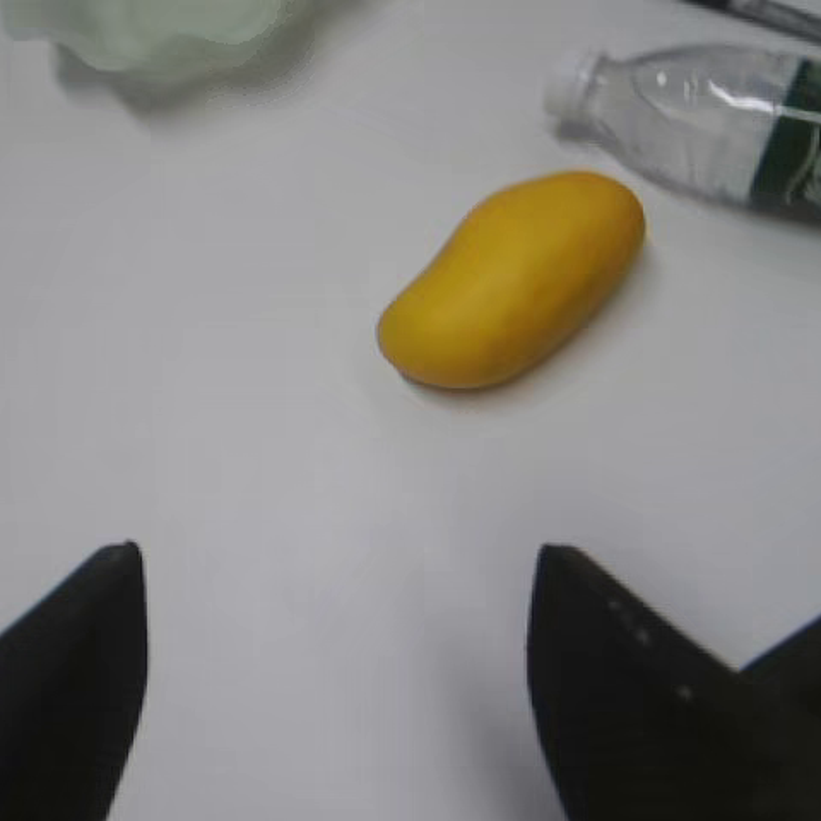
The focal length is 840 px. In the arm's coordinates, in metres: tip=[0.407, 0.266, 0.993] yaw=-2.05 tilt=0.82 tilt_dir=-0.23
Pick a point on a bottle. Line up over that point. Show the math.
Bottle: at (743, 127)
Spot straight below the gripper: (474, 700)
Offset right in the picture ≈ 0.122 m
Offset up in the picture ≈ 0.211 m
Picture right, in the arm's axes = (cos(yaw), sin(yaw)) = (cos(-2.05), sin(-2.05)) = (-0.461, -0.887)
Picture up, in the arm's axes = (-sin(yaw), cos(yaw)) = (0.887, -0.461)
Move = offset right × picture right + offset up × picture up = 0.122 × (-0.461, -0.887) + 0.211 × (0.887, -0.461) = (0.131, -0.205) m
Target = tip + move = (0.407, 0.266) + (0.131, -0.205) = (0.538, 0.061) m
Distance to move = √(0.131² + (-0.205)²) = 0.243 m
Lined up before moving (within 0.02 m)? 0.243 ≥ 0.02, so no
